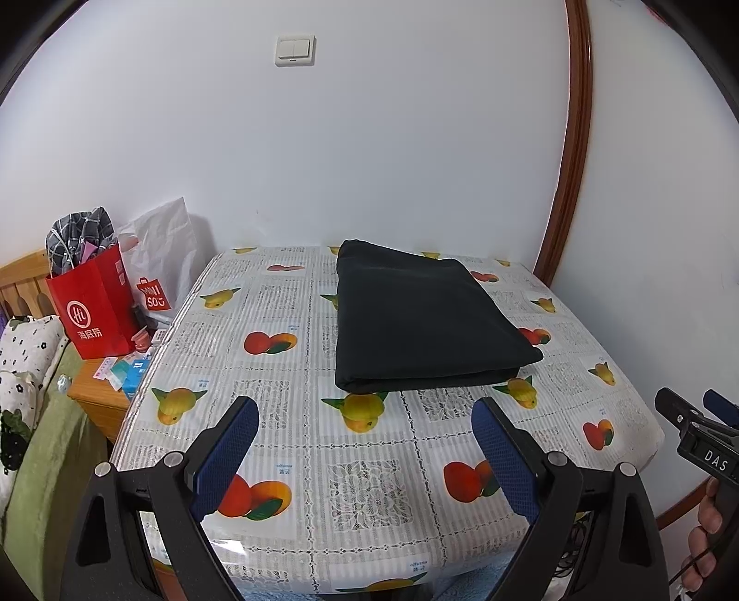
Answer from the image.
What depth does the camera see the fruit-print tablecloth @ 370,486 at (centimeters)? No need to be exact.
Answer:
The depth is 27 centimeters.
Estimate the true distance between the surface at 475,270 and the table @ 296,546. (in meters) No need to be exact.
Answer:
It's about 0.74 meters.
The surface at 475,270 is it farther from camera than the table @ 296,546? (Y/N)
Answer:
Y
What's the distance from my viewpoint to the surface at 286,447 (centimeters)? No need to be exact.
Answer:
Somewhere near 30 centimeters.
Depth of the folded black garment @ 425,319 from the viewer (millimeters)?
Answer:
I'd estimate 440 millimeters.
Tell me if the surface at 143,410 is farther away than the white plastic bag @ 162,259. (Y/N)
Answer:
N
